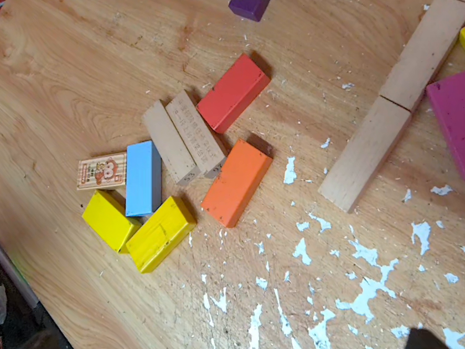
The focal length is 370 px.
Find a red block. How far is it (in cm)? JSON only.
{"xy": [243, 81], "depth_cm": 30.4}
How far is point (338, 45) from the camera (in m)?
0.29
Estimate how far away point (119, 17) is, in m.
0.41
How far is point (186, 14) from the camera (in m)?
0.37
